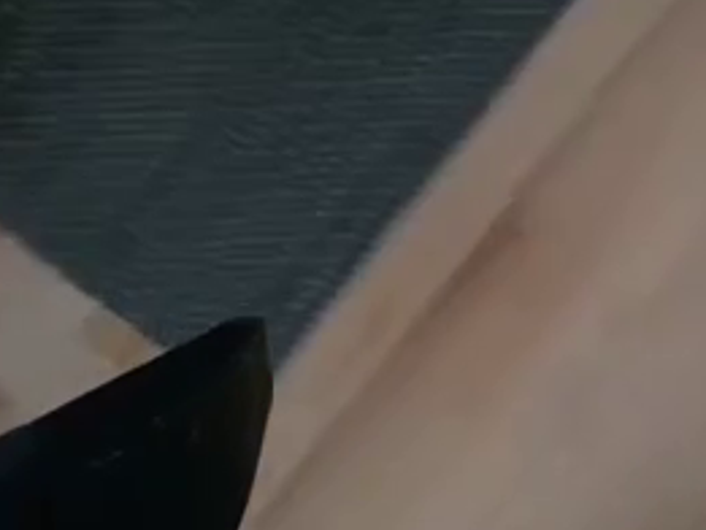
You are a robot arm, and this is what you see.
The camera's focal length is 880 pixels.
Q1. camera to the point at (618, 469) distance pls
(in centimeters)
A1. 32.4 cm

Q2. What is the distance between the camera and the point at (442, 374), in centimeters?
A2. 32.6 cm

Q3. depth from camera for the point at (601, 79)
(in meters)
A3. 0.314 m

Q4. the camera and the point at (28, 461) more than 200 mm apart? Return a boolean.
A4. False

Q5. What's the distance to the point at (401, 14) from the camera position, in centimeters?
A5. 31.7 cm

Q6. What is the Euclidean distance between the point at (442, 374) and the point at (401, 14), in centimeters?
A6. 13.3 cm

